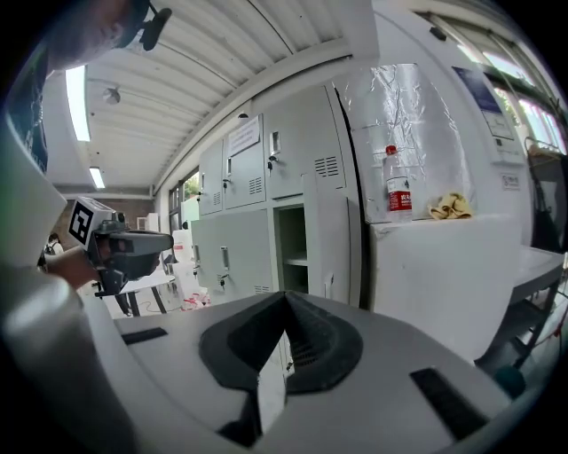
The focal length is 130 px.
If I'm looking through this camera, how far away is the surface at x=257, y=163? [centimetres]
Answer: ~52.8 centimetres
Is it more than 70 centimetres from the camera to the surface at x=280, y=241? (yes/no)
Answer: no
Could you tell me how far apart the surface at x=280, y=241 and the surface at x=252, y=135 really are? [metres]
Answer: ~0.497 metres
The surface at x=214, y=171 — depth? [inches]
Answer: ~27.6 inches
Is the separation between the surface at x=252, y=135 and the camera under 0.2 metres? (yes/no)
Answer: no
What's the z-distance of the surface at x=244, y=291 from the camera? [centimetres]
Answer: ~55.7 centimetres
